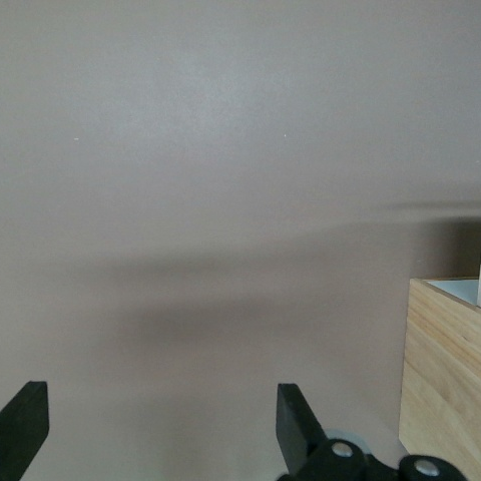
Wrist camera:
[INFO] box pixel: (456, 392)
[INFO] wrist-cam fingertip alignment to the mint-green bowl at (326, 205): Can't see any mint-green bowl
